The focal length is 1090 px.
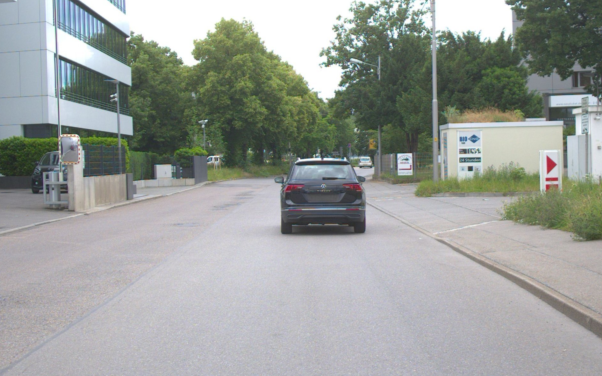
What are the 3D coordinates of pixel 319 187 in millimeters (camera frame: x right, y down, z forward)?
(371, -16, 22041)

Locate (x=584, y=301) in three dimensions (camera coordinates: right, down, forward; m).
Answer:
(2.79, 1.11, 10.77)

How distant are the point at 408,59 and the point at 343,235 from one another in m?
52.1

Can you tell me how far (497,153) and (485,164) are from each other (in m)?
2.16

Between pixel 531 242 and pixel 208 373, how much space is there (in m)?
10.9

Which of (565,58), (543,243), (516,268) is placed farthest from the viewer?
(565,58)

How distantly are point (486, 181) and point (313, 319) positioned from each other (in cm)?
3182

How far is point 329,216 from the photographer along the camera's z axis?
22030 mm

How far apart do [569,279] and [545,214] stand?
9.34 m

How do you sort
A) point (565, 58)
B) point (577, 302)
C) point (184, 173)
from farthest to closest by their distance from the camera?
point (184, 173), point (565, 58), point (577, 302)

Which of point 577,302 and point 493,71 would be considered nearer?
point 577,302

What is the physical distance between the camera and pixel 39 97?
53.4 meters

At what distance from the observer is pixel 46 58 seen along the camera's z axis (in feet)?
174

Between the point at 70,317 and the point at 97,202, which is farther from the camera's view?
the point at 97,202

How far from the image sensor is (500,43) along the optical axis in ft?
211

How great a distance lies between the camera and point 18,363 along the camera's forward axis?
27.8ft

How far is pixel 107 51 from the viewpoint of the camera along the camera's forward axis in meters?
66.3

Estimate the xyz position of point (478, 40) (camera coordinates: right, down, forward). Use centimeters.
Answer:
(1064, -878, 6520)

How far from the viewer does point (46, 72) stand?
5320 centimetres

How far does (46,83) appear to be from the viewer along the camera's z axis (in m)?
53.2

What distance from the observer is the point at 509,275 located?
14.0m

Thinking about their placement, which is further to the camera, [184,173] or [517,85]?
[184,173]

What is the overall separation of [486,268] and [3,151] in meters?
43.0
